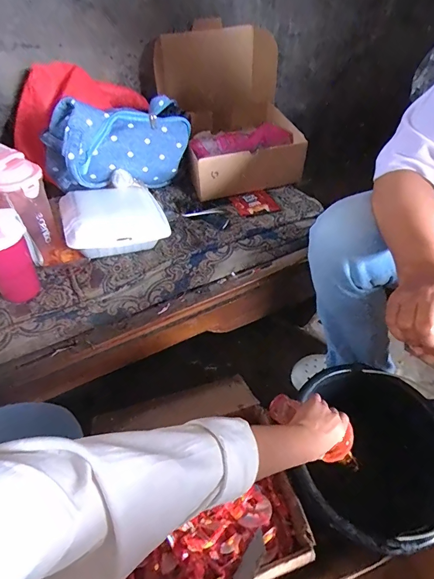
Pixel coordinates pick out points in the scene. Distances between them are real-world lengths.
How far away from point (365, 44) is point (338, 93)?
157mm

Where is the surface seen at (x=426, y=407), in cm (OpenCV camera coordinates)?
(36.3, 20.4, 60.2)

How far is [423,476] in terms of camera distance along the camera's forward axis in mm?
573

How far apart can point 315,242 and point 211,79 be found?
2.073 ft

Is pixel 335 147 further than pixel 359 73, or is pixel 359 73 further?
pixel 335 147

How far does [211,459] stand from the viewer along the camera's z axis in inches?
11.72

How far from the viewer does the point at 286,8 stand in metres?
1.01

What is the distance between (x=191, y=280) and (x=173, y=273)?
37mm

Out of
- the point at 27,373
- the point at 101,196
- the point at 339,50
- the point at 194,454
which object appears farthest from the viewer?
the point at 339,50

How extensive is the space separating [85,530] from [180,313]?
1.498ft

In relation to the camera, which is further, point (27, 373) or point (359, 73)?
point (359, 73)

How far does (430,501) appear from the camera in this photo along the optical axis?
1.817 feet

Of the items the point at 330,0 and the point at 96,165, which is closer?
the point at 96,165

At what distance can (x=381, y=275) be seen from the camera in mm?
567

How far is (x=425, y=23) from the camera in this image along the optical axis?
4.098ft

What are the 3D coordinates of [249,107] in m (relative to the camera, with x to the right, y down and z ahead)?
(0.092, -0.521, 0.997)

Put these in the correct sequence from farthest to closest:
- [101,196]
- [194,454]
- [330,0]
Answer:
[330,0]
[101,196]
[194,454]

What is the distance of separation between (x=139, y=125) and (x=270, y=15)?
0.61 m

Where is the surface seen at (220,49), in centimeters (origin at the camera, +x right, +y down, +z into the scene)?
(1.0, -64.4, 93.3)

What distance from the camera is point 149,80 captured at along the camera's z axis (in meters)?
0.94

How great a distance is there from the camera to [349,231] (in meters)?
0.58

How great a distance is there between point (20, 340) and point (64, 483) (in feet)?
1.40

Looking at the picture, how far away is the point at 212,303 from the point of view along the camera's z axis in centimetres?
68.8
